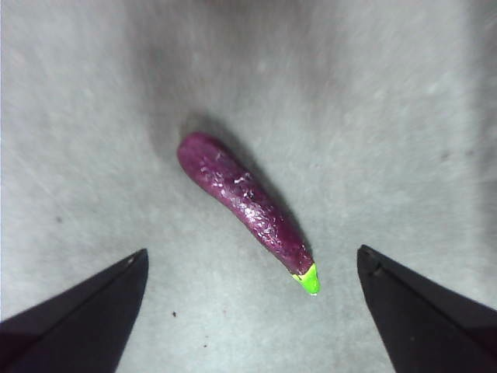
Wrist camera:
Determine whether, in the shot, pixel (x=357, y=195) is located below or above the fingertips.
In the shot, pixel (x=357, y=195) is above the fingertips.
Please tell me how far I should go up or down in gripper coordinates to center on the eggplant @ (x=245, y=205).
Go 3.7 centimeters down.
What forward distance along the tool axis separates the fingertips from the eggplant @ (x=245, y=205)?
13.4 centimeters or so.
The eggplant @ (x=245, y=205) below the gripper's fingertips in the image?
No.
